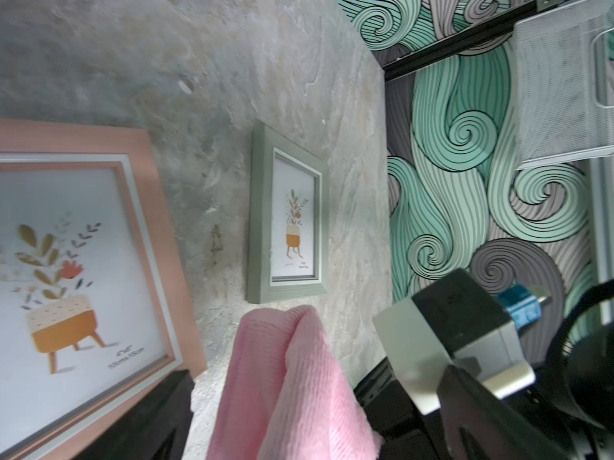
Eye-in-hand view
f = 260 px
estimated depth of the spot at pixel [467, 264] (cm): 64.6
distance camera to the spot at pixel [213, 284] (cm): 25.8
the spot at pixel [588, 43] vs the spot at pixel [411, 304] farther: spot at pixel [588, 43]
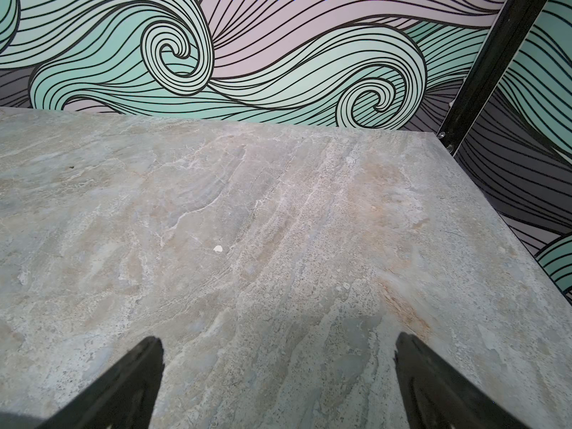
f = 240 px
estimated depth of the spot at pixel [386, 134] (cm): 39.0
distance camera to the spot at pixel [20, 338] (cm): 15.4
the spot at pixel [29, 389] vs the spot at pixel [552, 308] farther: spot at pixel [552, 308]
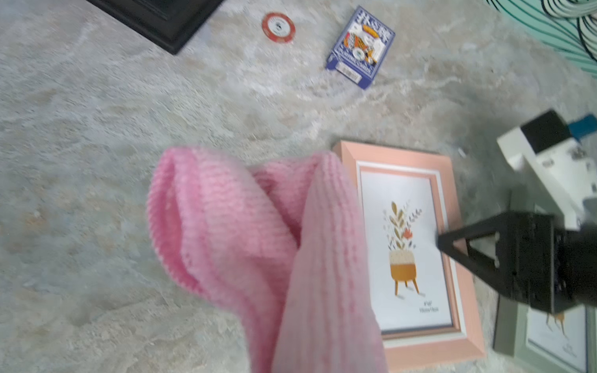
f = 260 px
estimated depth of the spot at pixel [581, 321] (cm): 29.9
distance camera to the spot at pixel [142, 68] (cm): 25.2
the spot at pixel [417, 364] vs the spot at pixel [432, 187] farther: spot at pixel [432, 187]
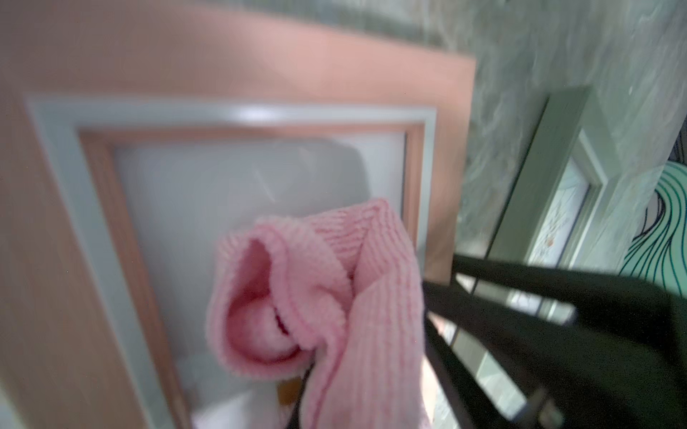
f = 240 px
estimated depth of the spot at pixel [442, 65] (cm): 8.8
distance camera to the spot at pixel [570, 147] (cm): 15.2
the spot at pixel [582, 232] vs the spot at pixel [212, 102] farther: spot at pixel [582, 232]
